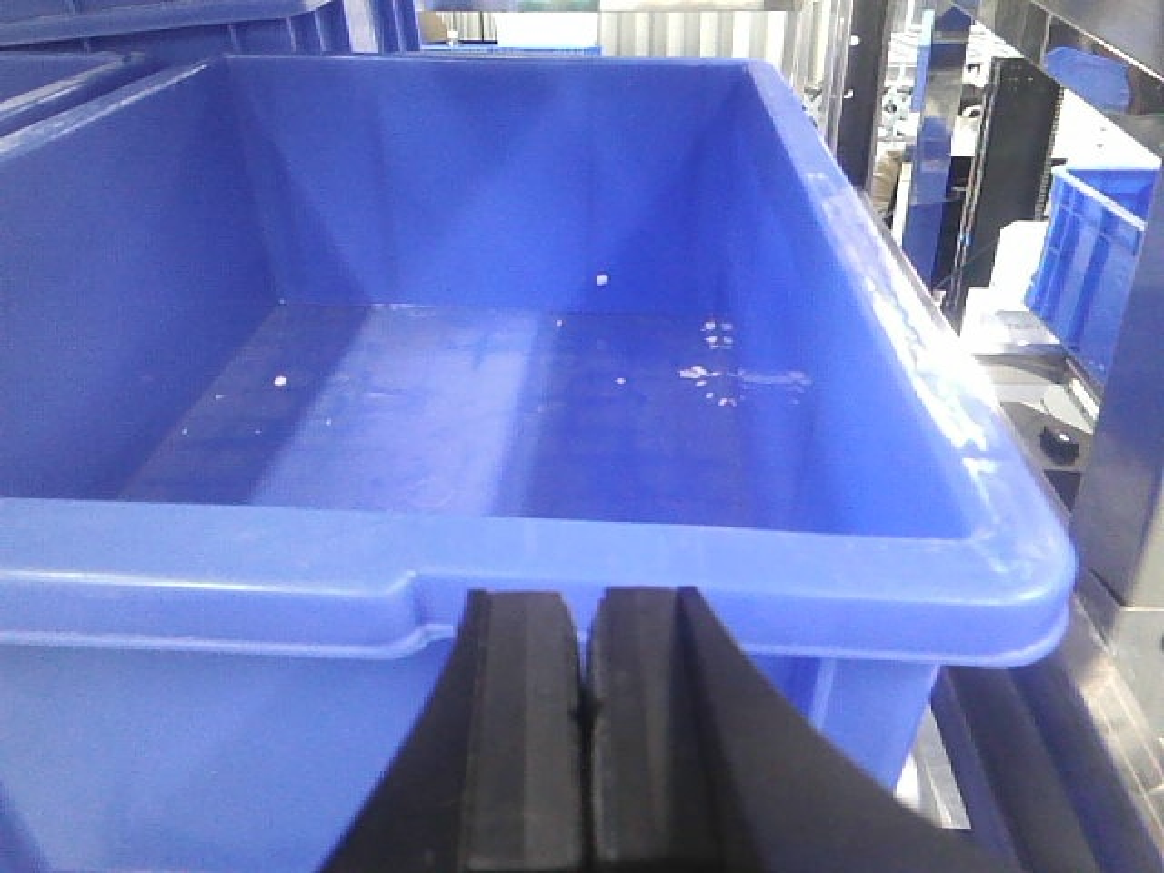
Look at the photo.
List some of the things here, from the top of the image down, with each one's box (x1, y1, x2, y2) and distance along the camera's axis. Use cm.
blue plastic bin: [0, 53, 151, 136], 57.8 cm
blue plastic bin: [0, 56, 1073, 871], 57.1 cm
blue plastic bin: [1026, 167, 1157, 384], 94.8 cm

